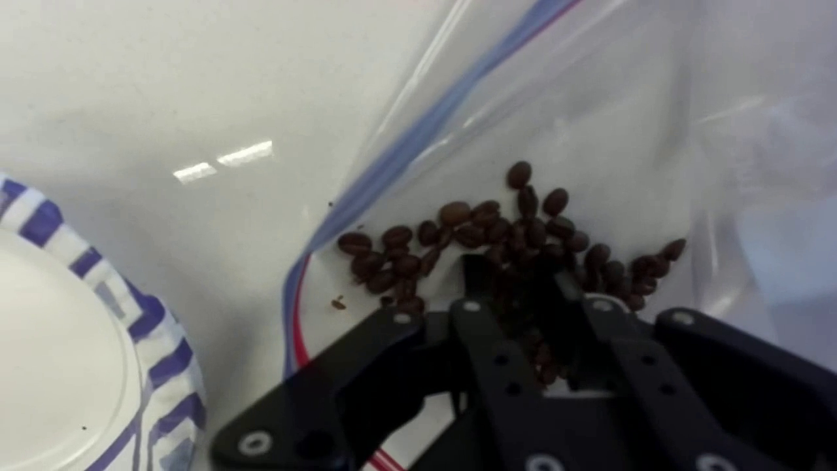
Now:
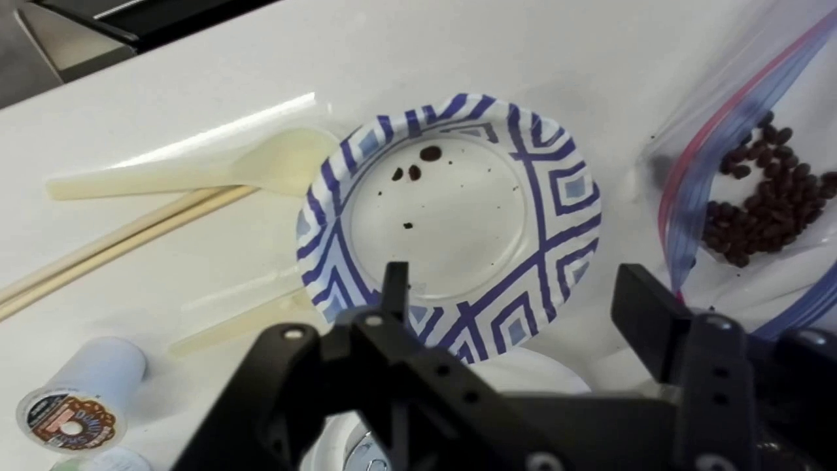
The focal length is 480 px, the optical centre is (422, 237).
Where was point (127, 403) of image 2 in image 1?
out of view
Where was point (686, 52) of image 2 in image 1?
[356, 58]
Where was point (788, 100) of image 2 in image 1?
[553, 145]
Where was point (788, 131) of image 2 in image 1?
[564, 193]
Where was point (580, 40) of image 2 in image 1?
[140, 27]
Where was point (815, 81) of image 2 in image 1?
[588, 115]
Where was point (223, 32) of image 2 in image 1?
out of view
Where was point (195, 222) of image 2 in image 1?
out of view
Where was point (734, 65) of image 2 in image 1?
[448, 85]
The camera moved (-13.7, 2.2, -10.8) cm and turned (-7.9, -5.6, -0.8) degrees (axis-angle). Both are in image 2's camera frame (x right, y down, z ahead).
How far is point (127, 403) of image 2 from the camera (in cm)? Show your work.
Same point in image 1: out of view, so can't triangulate
Estimated depth ≈ 25.4 cm
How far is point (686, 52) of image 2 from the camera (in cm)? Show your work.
Same point in image 1: (356, 58)
Lens distortion: small
Corrected for the turn = (356, 58) rotated by (7.9, 5.6, 0.8) degrees = (404, -21)
Parallax in x = 404 - 686 = -282 px
Pixels from centre = 404 - 422 = -18 px
Depth = (focal length · move right - pixels from centre · move ahead) / parallax = (480 · (-13.7) - (-18) · (-10.8)) / (-282) = (-6576 - 194.4) / (-282) = -6770.4 / (-282) = 24.0 cm
